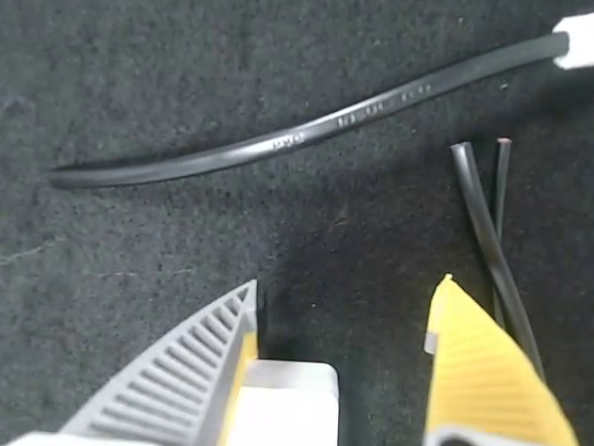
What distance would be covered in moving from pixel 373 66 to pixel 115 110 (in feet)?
0.22

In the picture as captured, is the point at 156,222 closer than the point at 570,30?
No

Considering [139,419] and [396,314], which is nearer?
[139,419]

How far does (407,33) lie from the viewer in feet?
0.39

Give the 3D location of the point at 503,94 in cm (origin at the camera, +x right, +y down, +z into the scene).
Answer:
(5.1, -3.2, 12.2)

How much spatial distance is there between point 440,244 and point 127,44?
0.10m

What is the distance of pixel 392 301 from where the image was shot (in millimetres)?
132

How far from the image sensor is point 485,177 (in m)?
0.13

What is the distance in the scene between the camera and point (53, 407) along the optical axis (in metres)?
0.14

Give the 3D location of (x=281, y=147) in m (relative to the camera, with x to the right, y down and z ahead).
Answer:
(-0.003, -0.016, 0.101)

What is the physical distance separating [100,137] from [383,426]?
11.0 cm

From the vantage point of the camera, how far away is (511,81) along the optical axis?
0.12m

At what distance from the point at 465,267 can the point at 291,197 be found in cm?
5.0

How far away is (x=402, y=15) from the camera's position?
0.12m

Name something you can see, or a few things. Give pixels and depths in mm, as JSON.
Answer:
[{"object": "white outlet socket", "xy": [284, 425], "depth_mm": 117}]

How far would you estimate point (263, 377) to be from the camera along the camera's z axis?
0.404 feet

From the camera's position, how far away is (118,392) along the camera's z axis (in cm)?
8.7

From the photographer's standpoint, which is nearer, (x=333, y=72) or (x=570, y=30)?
(x=570, y=30)
